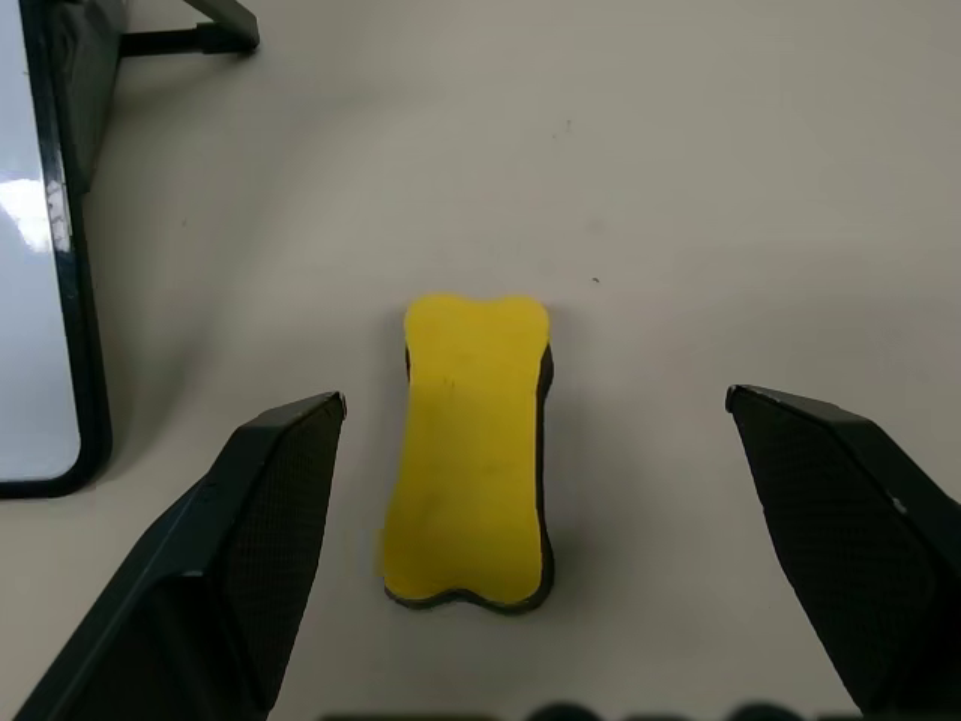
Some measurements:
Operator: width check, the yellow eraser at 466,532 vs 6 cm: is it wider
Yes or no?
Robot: No.
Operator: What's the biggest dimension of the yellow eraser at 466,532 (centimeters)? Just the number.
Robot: 7.0
